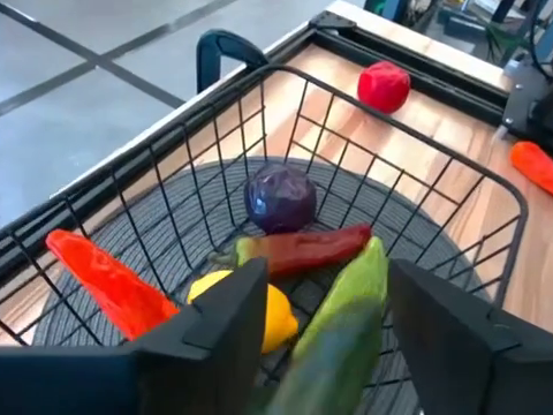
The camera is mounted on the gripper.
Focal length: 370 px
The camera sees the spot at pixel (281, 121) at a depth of 18.0 inches.
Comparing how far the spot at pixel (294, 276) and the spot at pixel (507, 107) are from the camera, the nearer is the spot at pixel (294, 276).
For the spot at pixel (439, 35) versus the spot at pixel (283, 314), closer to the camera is the spot at pixel (283, 314).
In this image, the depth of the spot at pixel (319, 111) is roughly 18.8 inches.
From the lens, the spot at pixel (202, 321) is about 2.7 inches away.
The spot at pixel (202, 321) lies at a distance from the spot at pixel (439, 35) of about 103.1 inches.
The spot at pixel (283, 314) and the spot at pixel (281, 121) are 10.3 inches apart.
